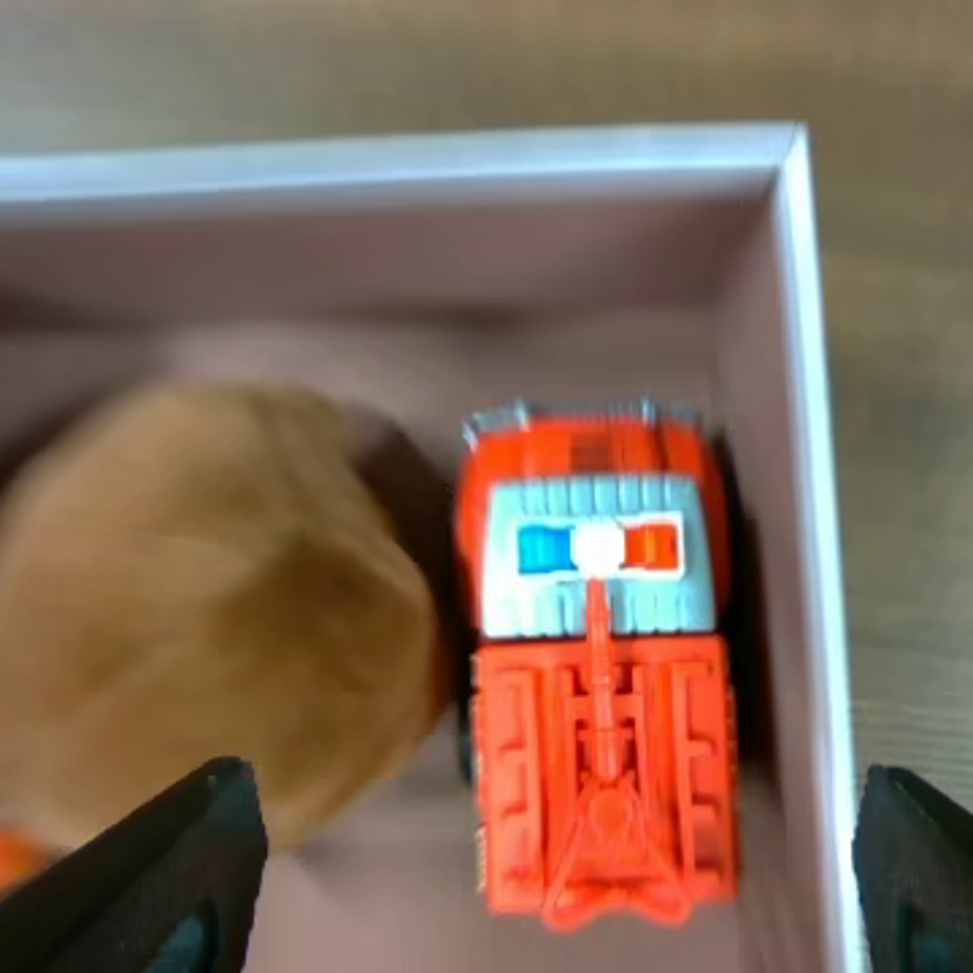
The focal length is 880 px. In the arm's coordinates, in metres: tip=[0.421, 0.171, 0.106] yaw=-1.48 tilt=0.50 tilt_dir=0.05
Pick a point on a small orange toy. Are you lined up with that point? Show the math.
Small orange toy: at (593, 509)
Spot straight below the gripper: (550, 710)
Offset right in the picture ~ 0.007 m
Offset up in the picture ~ 0.034 m
Picture right, in the arm's axes = (cos(yaw), sin(yaw)) = (cos(-1.48), sin(-1.48)) = (0.091, -0.996)
Picture up, in the arm's axes = (-sin(yaw), cos(yaw)) = (0.996, 0.091)
Move = offset right * picture right + offset up * picture up = 0.007 * (0.091, -0.996) + 0.034 * (0.996, 0.091) = (0.035, -0.004) m
New position = tip + move = (0.421, 0.171) + (0.035, -0.004) = (0.456, 0.167) m
Length of the move = sqrt(0.035**2 + (-0.004)**2) = 0.035 m
Lined up (within 0.02 m)? 0.035 >= 0.02, so no
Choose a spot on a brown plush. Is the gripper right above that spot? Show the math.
Brown plush: at (190, 622)
Spot straight below the gripper: (550, 710)
Offset right in the picture ~ -0.057 m
Offset up in the picture ~ 0.015 m
Picture right, in the arm's axes = (cos(yaw), sin(yaw)) = (cos(-1.48), sin(-1.48)) = (0.091, -0.996)
Picture up, in the arm's axes = (-sin(yaw), cos(yaw)) = (0.996, 0.091)
Move = offset right * picture right + offset up * picture up = -0.057 * (0.091, -0.996) + 0.015 * (0.996, 0.091) = (0.010, 0.058) m
New position = tip + move = (0.421, 0.171) + (0.010, 0.058) = (0.431, 0.229) m
Length of the move = sqrt(0.010**2 + 0.058**2) = 0.059 m
Lined up (within 0.02 m)? 0.059 >= 0.02, so no
